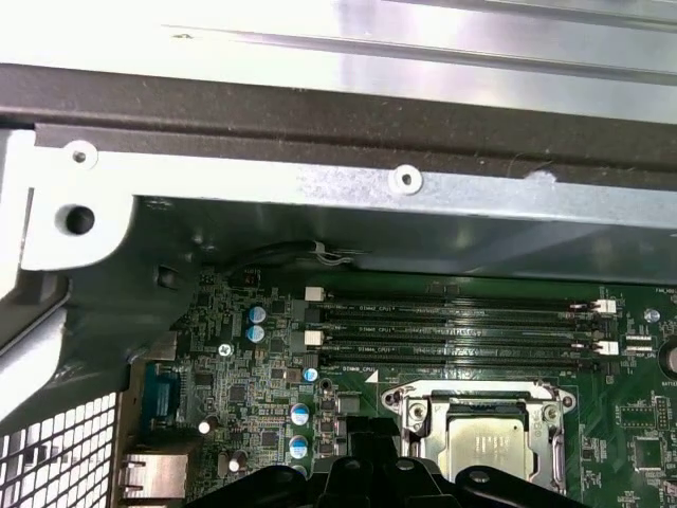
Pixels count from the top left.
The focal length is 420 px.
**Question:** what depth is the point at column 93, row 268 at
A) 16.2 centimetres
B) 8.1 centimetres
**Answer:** B)

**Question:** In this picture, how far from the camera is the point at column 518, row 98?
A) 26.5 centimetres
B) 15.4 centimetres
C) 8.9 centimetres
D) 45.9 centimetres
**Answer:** A)

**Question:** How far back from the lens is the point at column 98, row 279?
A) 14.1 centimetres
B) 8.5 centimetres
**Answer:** B)

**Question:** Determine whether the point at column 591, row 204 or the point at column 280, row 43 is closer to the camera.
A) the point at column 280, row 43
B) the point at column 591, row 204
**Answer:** B)

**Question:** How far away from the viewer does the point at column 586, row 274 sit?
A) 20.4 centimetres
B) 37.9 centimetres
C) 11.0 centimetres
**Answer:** A)

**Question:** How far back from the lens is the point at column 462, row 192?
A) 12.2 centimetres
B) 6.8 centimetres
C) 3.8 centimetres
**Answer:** B)

